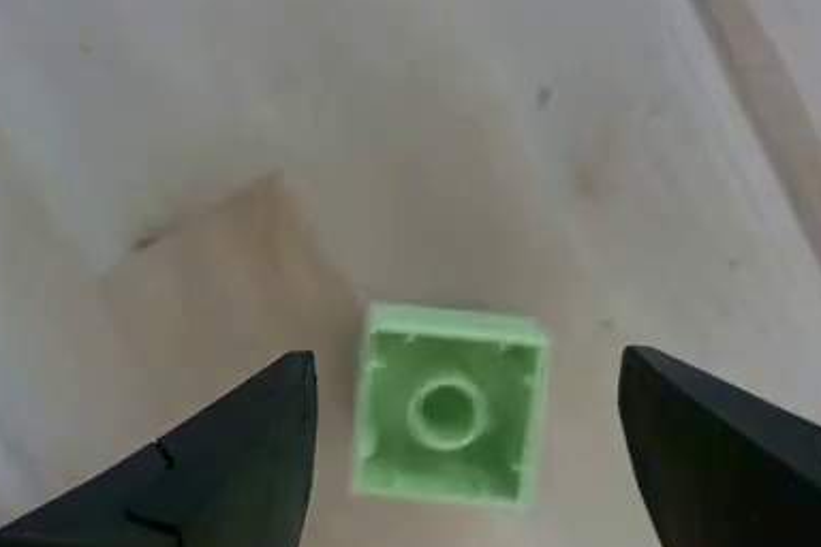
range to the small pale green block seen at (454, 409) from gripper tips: 0.019 m
